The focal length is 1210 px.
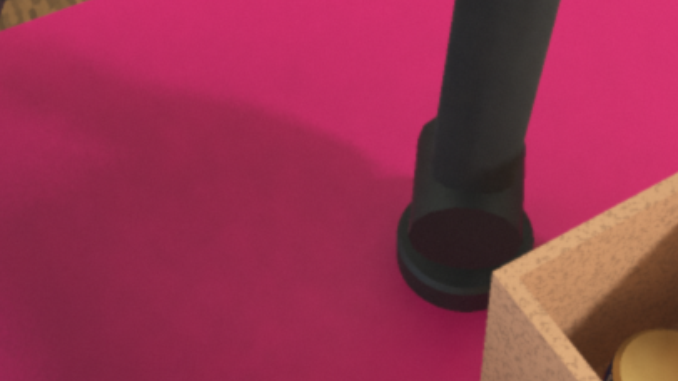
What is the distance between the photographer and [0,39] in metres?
1.180

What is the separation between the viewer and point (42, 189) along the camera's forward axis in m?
1.071

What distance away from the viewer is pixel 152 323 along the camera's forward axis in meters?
0.987

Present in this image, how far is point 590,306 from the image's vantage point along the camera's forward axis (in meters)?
0.841

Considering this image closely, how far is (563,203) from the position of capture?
1037mm

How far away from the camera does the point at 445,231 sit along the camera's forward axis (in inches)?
35.46

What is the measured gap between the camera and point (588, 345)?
89.5 cm

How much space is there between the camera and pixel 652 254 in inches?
32.68
